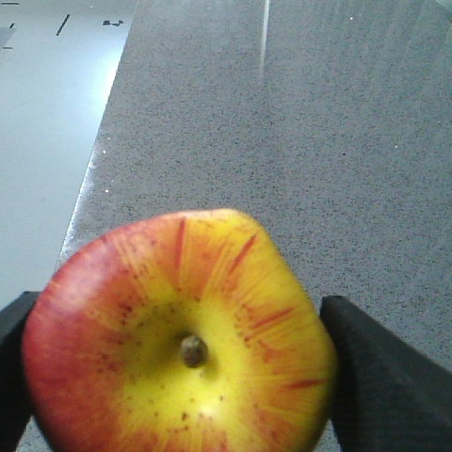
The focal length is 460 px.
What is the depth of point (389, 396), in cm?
8.0
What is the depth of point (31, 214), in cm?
179.4
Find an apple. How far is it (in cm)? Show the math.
Position in the image: (175, 338)
Endpoints: (24, 330), (325, 330)
Span in the image = 325 − 24 = 301 px
Actual span ≈ 6.2 cm
Distance from the camera = focal length × actual span ÷ span in the image = 460 × 6.2 ÷ 301 = 9.5 cm
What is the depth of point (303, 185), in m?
0.64
